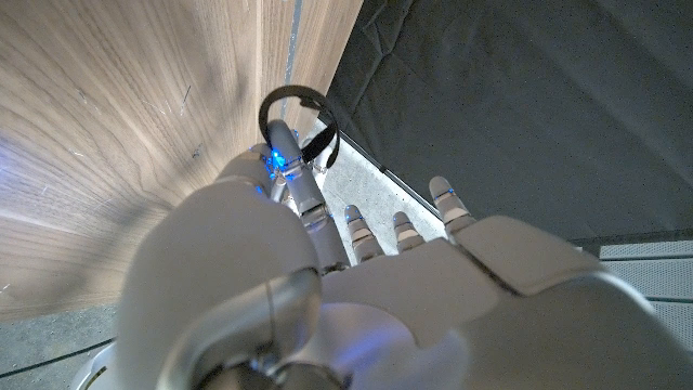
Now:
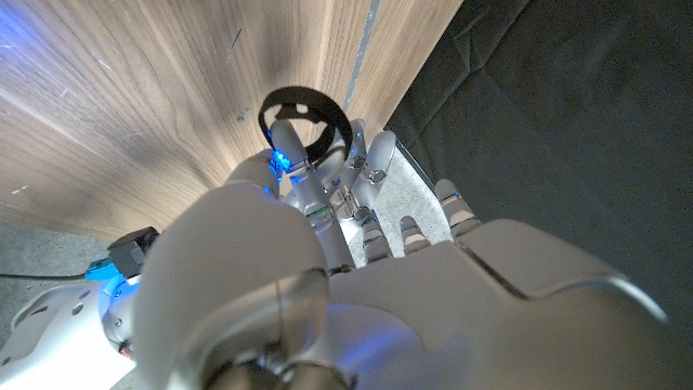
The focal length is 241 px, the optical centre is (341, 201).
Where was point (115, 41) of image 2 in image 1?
[87, 133]
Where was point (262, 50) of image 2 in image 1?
[209, 94]
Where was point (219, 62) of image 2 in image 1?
[174, 116]
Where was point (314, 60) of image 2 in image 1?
[253, 86]
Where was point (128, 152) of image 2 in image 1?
[100, 219]
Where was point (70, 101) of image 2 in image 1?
[50, 195]
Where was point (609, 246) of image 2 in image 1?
[503, 173]
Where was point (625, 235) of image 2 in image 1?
[511, 163]
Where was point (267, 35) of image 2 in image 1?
[212, 81]
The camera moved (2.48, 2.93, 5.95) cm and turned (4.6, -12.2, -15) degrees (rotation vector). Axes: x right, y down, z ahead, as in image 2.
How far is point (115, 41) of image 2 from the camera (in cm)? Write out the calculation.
Match in image 1: (87, 133)
Lens distortion: small, but non-square pixels can throw off triangulation
Depth ≈ 17.8 cm
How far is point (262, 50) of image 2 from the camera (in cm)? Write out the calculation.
Match in image 1: (209, 94)
Lens distortion: small, but non-square pixels can throw off triangulation
Depth ≈ 26.2 cm
